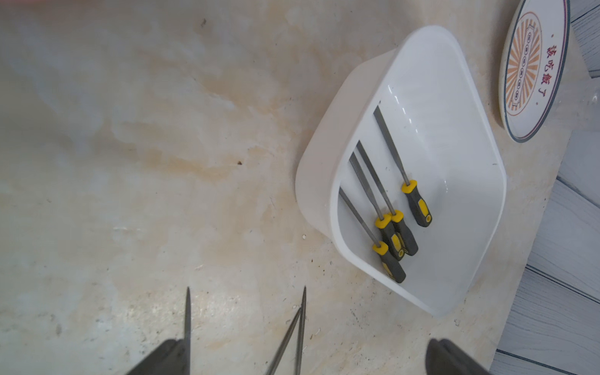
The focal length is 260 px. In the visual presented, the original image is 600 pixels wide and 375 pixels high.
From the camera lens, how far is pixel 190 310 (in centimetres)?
17.7

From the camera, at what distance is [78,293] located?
5.58 inches

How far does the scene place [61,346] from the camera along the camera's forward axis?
141 mm

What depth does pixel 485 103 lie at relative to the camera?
347mm

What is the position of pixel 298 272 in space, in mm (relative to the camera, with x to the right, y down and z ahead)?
(-1, 72, 229)

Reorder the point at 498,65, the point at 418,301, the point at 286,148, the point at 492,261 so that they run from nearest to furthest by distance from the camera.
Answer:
the point at 286,148 → the point at 418,301 → the point at 498,65 → the point at 492,261

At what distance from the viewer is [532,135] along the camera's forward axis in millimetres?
398

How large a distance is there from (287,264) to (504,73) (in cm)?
33.5

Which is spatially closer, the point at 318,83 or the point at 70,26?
the point at 70,26

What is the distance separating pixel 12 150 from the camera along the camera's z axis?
0.389ft

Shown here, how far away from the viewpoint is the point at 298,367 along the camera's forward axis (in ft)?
0.815

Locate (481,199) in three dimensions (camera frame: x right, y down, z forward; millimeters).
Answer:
(205, 14, 293)

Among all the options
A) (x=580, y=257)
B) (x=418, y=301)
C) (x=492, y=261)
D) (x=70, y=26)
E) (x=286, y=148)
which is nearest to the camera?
(x=70, y=26)

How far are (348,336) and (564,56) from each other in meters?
0.507

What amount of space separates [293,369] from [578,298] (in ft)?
2.321

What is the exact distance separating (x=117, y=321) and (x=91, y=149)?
0.100 m

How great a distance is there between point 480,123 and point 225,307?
0.260 m

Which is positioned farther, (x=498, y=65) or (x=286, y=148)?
(x=498, y=65)

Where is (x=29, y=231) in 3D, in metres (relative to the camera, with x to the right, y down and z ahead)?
(-0.137, 0.021, 0.126)

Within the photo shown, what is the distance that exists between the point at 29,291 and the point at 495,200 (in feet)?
1.280

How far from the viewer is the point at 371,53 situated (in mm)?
227

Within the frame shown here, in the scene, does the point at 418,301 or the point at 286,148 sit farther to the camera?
the point at 418,301

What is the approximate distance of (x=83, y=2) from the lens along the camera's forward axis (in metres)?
0.123
